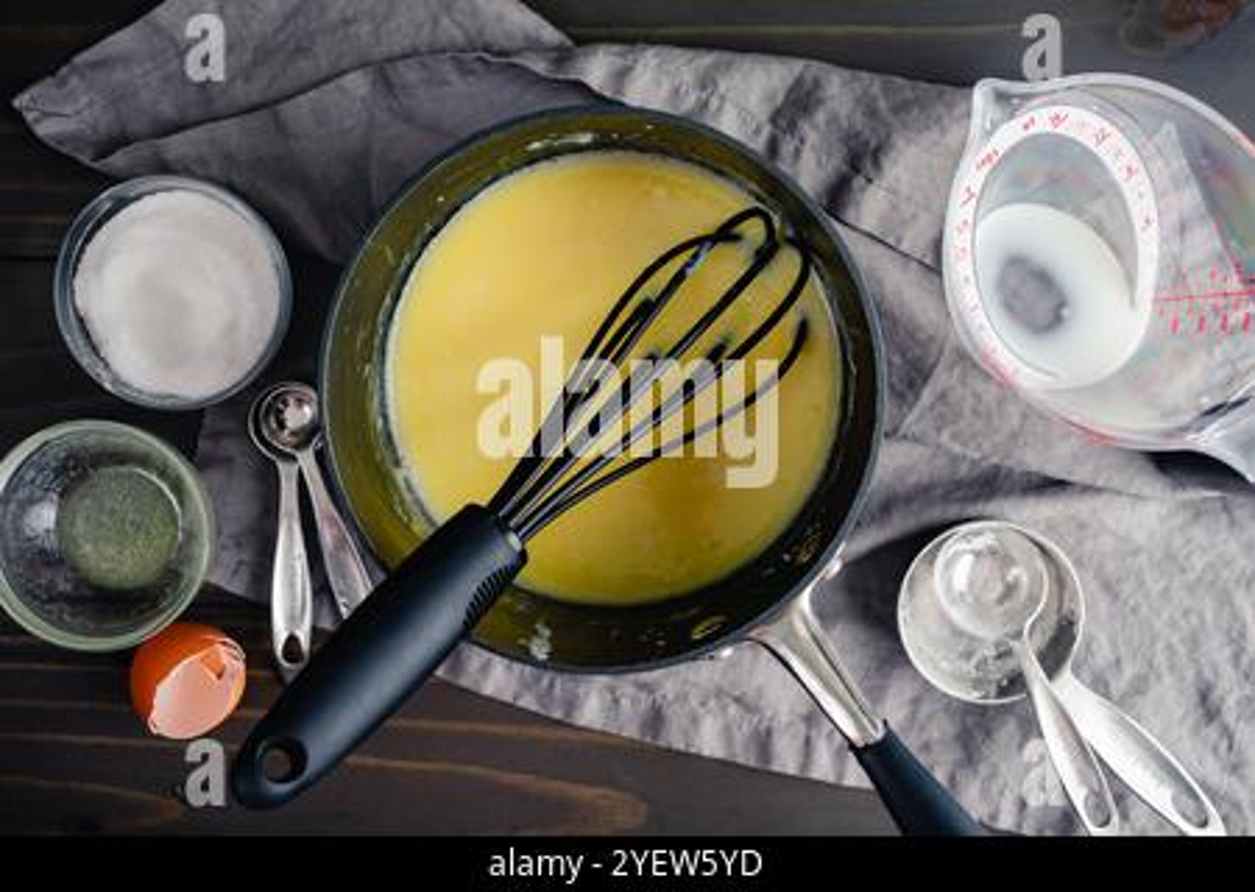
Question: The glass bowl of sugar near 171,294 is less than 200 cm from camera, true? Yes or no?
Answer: Yes

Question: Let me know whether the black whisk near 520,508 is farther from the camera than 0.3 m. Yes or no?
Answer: Yes

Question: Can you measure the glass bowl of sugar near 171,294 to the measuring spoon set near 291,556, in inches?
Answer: A string stretched from the glass bowl of sugar near 171,294 to the measuring spoon set near 291,556 would measure 4.3 in.

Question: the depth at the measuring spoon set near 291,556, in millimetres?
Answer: The measuring spoon set near 291,556 lies at roughly 869 mm from the camera.

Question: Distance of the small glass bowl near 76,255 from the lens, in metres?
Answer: The camera sees the small glass bowl near 76,255 at a depth of 0.873 m.

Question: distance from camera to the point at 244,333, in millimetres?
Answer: The range from the camera to the point at 244,333 is 868 mm.

